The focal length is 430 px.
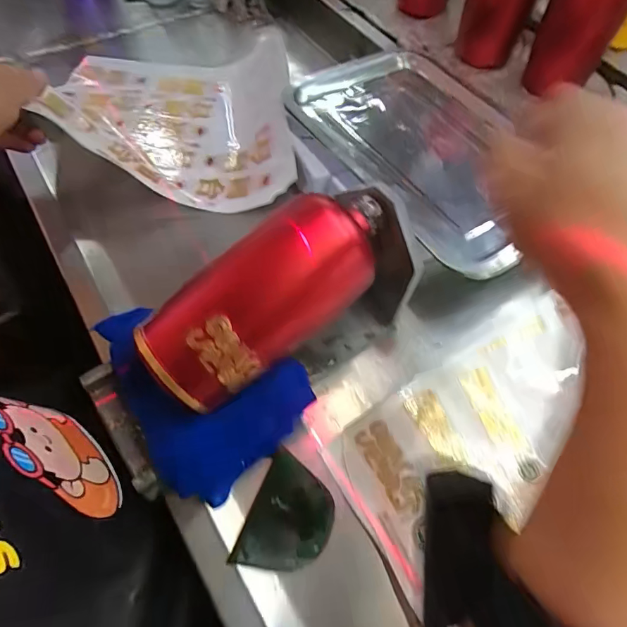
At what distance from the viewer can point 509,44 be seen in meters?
0.565

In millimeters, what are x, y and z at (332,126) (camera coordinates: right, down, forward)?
(21, -199, 459)

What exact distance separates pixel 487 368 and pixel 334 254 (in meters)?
0.180

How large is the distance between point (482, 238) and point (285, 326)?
0.210m

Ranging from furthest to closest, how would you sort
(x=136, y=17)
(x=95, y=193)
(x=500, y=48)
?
(x=136, y=17) → (x=500, y=48) → (x=95, y=193)

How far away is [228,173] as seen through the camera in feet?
1.599

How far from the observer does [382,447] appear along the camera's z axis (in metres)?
0.334

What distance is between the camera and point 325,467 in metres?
0.336

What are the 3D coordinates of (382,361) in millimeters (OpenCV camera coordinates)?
(61, 43, 386)

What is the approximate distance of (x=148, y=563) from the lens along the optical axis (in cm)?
27.0

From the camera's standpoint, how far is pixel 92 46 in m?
0.592

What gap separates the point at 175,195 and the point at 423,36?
16.33 inches

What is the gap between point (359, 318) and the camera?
38.6 centimetres

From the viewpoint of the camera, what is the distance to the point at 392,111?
48.4 centimetres

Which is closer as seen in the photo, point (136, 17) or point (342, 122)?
point (342, 122)

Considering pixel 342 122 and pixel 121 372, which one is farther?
pixel 342 122

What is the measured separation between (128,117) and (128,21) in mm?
195

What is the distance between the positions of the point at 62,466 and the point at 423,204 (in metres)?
0.354

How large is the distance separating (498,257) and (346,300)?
14.6cm

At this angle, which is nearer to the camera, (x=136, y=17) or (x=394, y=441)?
(x=394, y=441)

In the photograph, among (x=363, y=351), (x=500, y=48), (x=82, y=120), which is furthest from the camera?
(x=500, y=48)

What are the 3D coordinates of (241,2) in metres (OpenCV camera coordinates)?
(-0.109, -0.468, 0.650)

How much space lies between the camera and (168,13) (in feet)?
2.109
